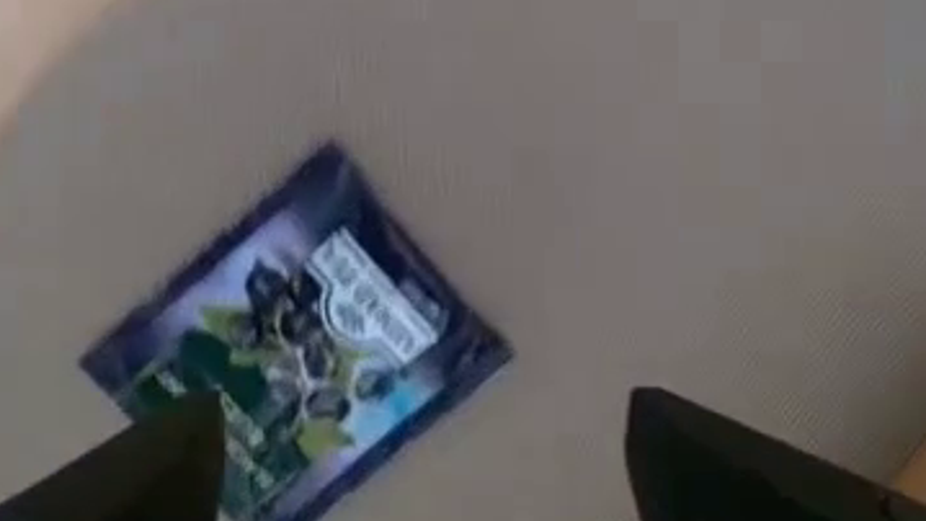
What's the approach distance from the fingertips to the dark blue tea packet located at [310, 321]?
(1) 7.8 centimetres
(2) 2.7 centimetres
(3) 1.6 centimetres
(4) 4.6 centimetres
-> (1)
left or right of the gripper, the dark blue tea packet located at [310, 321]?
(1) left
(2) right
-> (1)
